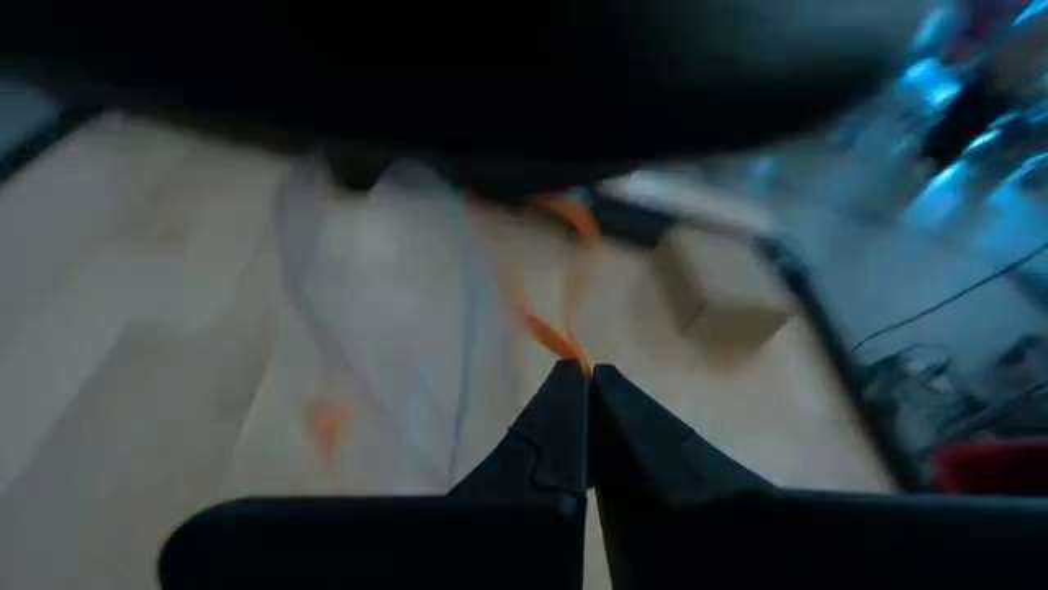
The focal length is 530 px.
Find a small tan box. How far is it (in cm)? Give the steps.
Pixel: (726, 292)
Opposite edges: (669, 232), (764, 341)
Size in the image = sqrt((764 - 669)**2 + (341 - 232)**2) = 145 px
Real size ~ 14.2 cm
Depth = focal length * real size / size in the image = 530 * 14.2 / 145 = 51.9 cm
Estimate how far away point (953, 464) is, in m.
1.137
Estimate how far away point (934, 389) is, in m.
2.041
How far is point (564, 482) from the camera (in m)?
0.061
